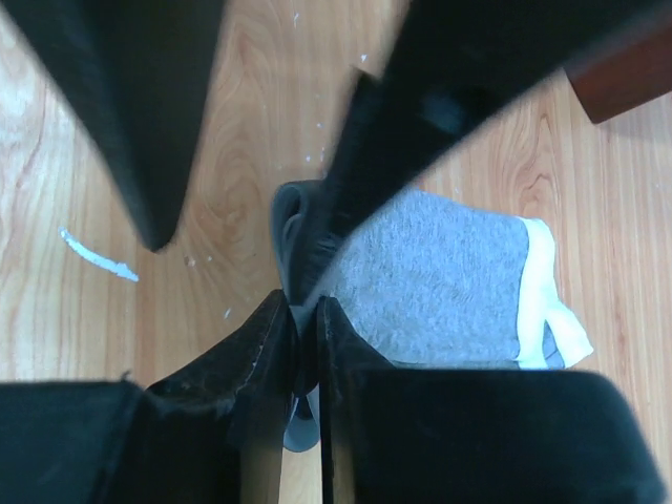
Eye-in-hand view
closest to cam between pixel [532, 293] and pixel [123, 232]?
It's pixel [123, 232].
does pixel [338, 156] sit further than 0.2 m away from the lens
No.
Is pixel [358, 296] further back in the scene than pixel [501, 338]?
No.
Checking: how far is pixel [356, 291] from my camera right now?
About 0.21 m from the camera.
Measure the straight-line distance from pixel [123, 232] to pixel [501, 338].
I'd say 0.20 m.
What's the depth to pixel [594, 174]?
I'd say 0.32 m.
I'm wondering how far pixel [594, 174] is from pixel [532, 293].
My estimate is 0.12 m.
Using depth, how far is pixel [338, 156] from pixel [358, 296]?
Around 0.15 m, point to point.
